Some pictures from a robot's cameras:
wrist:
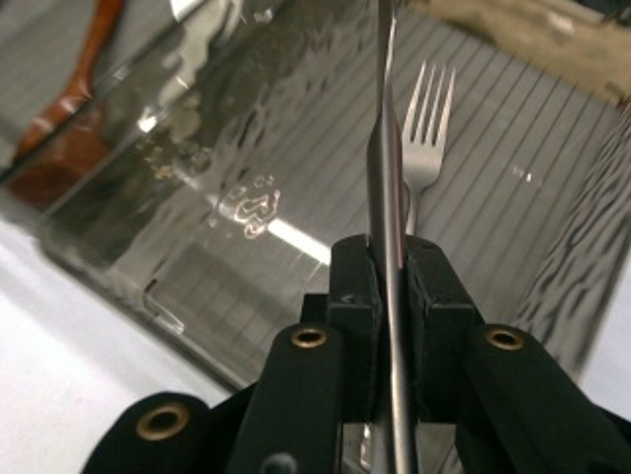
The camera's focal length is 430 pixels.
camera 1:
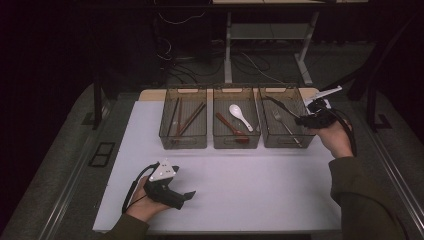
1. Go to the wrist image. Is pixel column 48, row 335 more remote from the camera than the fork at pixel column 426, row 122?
no
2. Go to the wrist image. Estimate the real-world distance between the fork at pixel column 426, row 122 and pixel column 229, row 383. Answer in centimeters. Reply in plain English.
About 16.7 cm apart.
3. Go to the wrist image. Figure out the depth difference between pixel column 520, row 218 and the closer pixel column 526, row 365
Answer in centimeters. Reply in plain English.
Approximately 15.0 cm.
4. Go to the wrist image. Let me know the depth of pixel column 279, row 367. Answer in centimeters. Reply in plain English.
6.4 cm or so.
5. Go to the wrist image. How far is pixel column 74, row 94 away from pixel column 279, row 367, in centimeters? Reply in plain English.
Around 23.0 cm, point to point.
